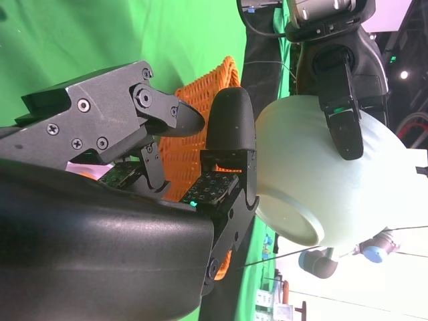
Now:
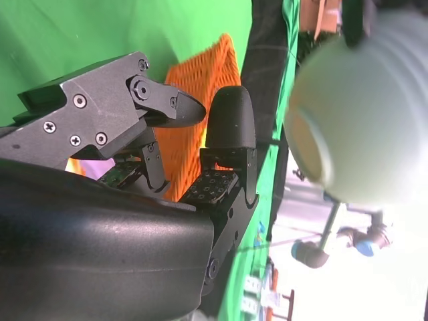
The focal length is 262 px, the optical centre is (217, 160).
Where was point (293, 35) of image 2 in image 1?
[286, 49]
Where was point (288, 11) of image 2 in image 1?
[279, 26]
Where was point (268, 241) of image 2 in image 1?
[275, 252]
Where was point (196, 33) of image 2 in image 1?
[197, 55]
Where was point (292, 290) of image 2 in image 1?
[304, 302]
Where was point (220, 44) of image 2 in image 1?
[224, 66]
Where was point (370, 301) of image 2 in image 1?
[382, 309]
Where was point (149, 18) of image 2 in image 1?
[156, 46]
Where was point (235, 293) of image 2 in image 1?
[247, 308]
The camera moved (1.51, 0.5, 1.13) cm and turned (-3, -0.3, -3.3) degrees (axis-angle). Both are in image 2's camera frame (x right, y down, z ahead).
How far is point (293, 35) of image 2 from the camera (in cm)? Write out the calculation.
In image 1: (286, 49)
Lens distortion: small
Without the rotation = (286, 49) rotated by (3, 0.3, 3.3) degrees = (296, 37)
Shift in x = 296 - 293 = 3 px, too small to triangulate
Depth ≈ 115.0 cm
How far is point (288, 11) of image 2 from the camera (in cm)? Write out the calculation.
In image 1: (279, 26)
Lens distortion: small
Without the rotation = (279, 26) rotated by (3, 0.3, 3.3) degrees = (290, 12)
Shift in x = 290 - 288 = 2 px, too small to triangulate
Depth ≈ 113.4 cm
